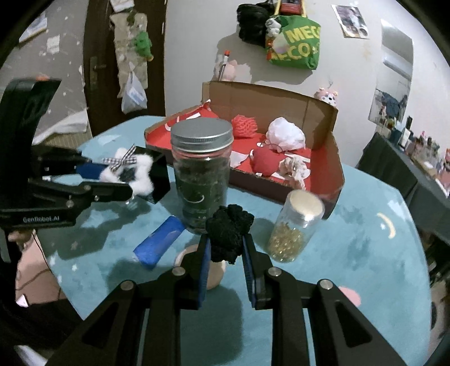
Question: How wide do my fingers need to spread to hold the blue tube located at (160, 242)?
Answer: 0.03 m.

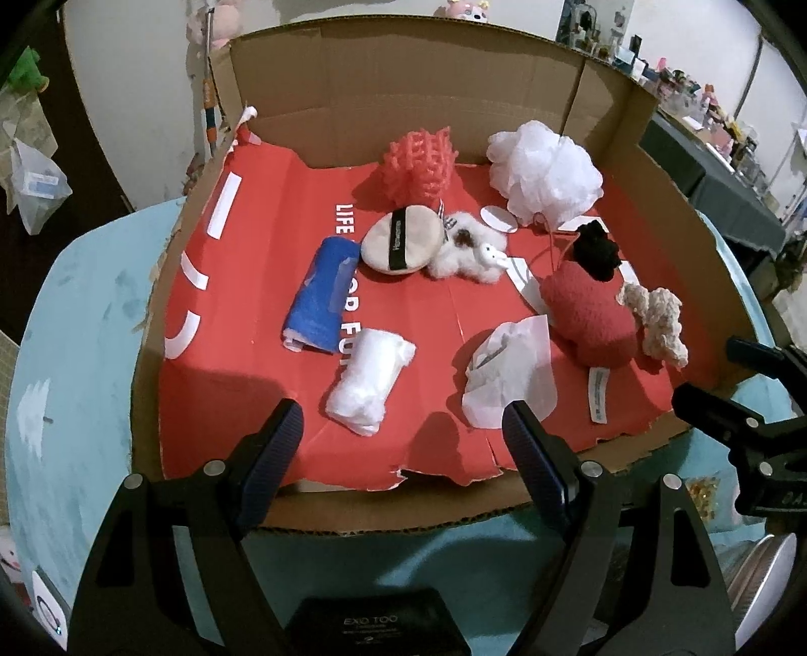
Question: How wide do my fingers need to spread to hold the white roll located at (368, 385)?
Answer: 0.02 m.

